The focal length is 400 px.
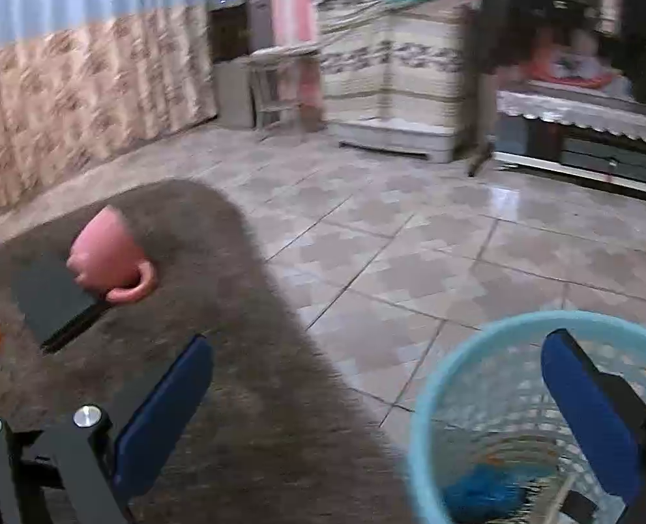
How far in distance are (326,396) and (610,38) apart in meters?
1.77

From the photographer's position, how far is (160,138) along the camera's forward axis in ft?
8.68

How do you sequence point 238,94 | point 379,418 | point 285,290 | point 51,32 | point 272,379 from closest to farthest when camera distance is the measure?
1. point 272,379
2. point 379,418
3. point 285,290
4. point 51,32
5. point 238,94

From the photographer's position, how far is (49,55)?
1757 mm

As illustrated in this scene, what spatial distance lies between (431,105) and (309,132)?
950mm

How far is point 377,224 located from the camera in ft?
4.77

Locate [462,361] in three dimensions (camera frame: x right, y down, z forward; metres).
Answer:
(0.098, 0.074, 0.271)

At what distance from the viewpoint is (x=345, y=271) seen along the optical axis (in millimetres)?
1232

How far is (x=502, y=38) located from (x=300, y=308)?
1322 millimetres

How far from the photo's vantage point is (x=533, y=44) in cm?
158.9

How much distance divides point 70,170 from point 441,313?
7.810ft

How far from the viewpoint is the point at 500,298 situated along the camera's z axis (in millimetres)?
1046

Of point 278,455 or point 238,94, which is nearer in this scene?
point 278,455

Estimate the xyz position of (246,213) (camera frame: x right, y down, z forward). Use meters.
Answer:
(-0.312, -0.191, 1.611)

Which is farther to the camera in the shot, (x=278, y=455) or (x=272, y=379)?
(x=272, y=379)

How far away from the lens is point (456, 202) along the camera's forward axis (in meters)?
1.54

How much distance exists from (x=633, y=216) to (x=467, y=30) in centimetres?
112.7

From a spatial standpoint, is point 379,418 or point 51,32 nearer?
point 379,418

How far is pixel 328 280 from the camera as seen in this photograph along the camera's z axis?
3.933ft

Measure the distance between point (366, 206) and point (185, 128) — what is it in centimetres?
187.4

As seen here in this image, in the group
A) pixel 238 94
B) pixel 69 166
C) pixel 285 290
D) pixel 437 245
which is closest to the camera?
pixel 285 290

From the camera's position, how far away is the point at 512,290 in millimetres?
1062

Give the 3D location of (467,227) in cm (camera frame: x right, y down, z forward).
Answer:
(52.0, -12.0, 138.0)
